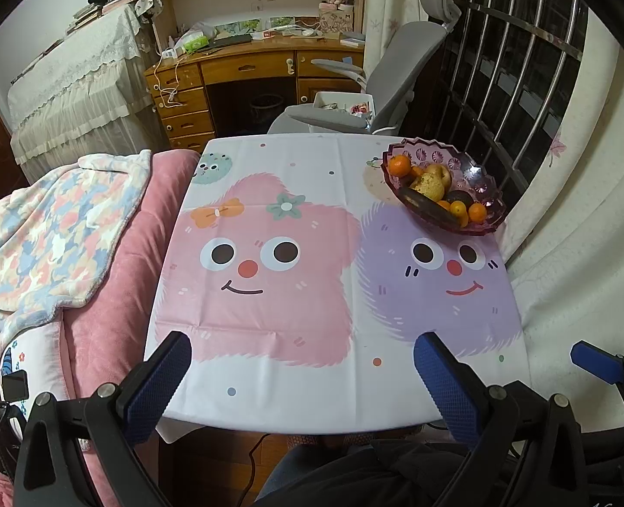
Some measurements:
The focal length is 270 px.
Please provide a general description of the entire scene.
The photograph shows an indoor room in which a table is covered with a white cloth printed with fuzzy pink and purple cartoon characters, and a bowl of fruit rests near one corner. Dark gripper jaws with blue pads extend into the foreground, while pink bedding lies to the left. A wooden desk and a grey office chair stand in the background, and a dark window with metal bars is on the right beside pale curtains.

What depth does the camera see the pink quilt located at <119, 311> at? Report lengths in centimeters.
roughly 52.0 cm

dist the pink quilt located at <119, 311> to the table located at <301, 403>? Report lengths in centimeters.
roughly 50.3 cm

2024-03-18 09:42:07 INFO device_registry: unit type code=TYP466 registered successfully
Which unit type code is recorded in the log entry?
The recorded unit type code is TYP466.

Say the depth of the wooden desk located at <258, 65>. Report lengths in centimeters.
roughly 106.4 cm

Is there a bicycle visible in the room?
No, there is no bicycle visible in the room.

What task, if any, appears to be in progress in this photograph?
No manipulation is evident, as the grippers are open and empty above the covered table.

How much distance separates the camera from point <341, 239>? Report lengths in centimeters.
roughly 46.7 cm

